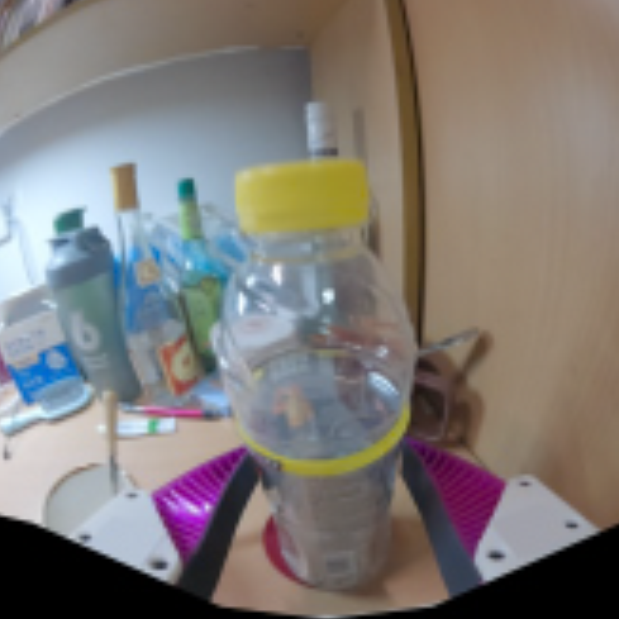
From where the picture was taken, the point at (168, 461) is about 28.9 centimeters away.
Between the point at (195, 480) and the point at (567, 518), the one that lies farther from the camera is the point at (195, 480).
Seen from the camera, of the point at (400, 260) and the point at (332, 514) the further one is the point at (400, 260).
Measured from the camera, the point at (176, 165) is 54.3 centimeters away.
distance from the point at (168, 461) to the point at (332, 514) is roughly 24.8 centimeters
